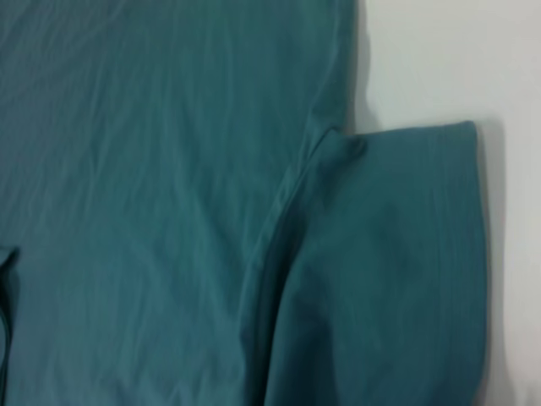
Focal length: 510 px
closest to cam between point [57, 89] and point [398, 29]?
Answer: Point [398, 29]
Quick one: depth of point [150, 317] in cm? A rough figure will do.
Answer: 33 centimetres
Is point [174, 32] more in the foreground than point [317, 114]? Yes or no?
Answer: No
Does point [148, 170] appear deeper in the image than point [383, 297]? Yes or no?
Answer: Yes
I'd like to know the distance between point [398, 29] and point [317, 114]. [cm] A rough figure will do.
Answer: 6 centimetres
